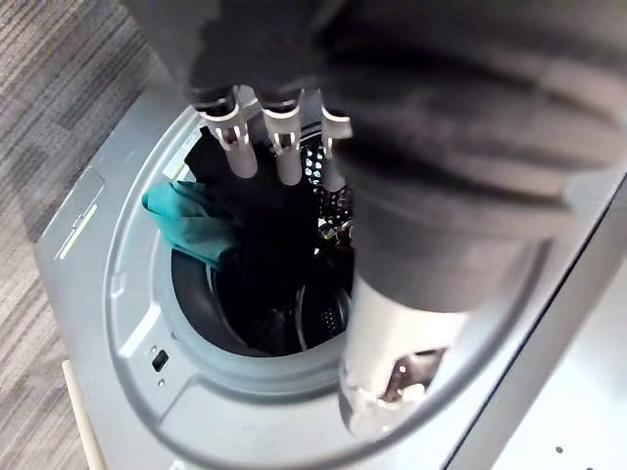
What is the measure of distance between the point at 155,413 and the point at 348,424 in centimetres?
21.2

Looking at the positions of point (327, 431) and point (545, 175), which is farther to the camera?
point (327, 431)

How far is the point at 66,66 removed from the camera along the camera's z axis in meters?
0.45

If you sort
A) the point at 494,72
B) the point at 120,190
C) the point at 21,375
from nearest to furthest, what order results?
the point at 494,72 → the point at 120,190 → the point at 21,375

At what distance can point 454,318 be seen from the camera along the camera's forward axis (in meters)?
0.07

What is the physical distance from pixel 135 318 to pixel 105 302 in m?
0.06

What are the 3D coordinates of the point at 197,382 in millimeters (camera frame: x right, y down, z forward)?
(-101, 112, 240)

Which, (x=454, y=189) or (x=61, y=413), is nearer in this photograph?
(x=454, y=189)

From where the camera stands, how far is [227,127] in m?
0.14

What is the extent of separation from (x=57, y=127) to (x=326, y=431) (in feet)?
1.97

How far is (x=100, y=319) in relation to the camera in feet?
1.05

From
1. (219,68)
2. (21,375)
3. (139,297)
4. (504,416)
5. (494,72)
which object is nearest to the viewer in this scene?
(494,72)

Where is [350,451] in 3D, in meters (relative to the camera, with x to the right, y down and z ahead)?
(0.017, 0.119, 0.169)

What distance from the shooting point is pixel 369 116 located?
0.180 feet

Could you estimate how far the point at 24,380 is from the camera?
0.59 metres

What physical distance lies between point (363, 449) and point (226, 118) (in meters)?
0.19

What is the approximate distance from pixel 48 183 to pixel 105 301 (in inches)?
12.55

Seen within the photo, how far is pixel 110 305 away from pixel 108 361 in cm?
6.2

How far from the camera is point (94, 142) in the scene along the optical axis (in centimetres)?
51.0

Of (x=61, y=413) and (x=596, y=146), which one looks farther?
(x=61, y=413)

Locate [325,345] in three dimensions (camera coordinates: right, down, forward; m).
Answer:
(0.004, 0.074, 0.215)

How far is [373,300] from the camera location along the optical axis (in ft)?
0.25

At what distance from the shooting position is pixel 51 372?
0.63 meters
